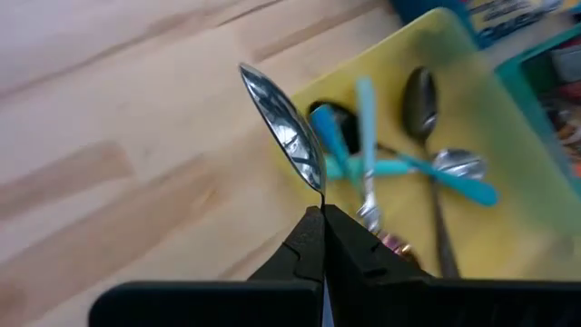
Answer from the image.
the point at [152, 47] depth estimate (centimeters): 23
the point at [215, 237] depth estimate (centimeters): 22
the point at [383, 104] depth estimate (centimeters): 29
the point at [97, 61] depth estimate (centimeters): 22
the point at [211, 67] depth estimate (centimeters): 24
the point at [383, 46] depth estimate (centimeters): 30
